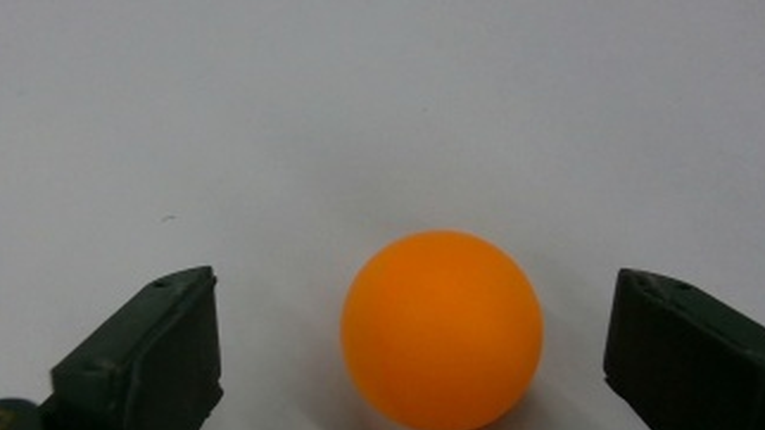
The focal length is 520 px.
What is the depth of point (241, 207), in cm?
13.9
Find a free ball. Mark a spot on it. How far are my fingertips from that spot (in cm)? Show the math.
Where the fingertips would meet: at (408, 295), depth ≈ 11.2 cm
Free ball: at (443, 331), depth ≈ 8.9 cm
Forward = object depth − fingertip depth = 8.9 − 11.2 = -2.3 cm
Right of the fingertips ≈ 0.4 cm
Down from the fingertips ≈ 0.5 cm
Total distance = √(forward² + right² + down²) = √((-2.3)² + 0.4² + 0.5²) = 2.4 cm
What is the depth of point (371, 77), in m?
0.16
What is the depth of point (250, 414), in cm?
11.6
